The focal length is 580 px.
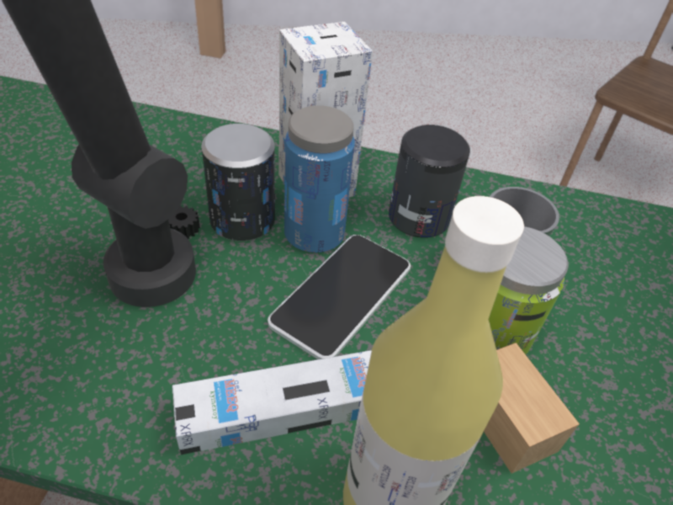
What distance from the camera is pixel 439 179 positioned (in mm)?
611

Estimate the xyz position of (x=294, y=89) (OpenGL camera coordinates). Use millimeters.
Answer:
(-43, 168, -603)

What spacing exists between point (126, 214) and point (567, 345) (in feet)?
1.426

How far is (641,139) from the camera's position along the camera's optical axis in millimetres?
2598

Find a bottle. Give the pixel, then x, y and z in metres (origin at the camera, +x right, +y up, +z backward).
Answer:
(436, 370), at (0.050, -0.059, -0.293)

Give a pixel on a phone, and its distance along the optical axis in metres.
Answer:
[339, 297], 0.595 metres

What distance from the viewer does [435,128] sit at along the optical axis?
63.9 cm

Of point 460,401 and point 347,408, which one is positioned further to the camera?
point 347,408

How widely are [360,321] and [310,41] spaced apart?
285 millimetres

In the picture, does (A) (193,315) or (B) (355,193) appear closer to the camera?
(A) (193,315)

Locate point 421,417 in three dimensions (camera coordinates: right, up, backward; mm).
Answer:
(44, -86, -304)

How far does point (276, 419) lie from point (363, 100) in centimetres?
34.1

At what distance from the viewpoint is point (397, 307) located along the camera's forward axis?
60.2cm

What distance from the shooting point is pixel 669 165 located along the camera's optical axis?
2472 millimetres

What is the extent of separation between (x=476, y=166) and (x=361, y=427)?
2129 millimetres

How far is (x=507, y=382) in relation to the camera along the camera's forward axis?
0.490 metres

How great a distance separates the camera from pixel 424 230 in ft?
2.175

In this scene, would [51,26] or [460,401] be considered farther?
[51,26]

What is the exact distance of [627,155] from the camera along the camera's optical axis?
2502mm

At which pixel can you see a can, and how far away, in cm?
(240,181), 58.6 cm
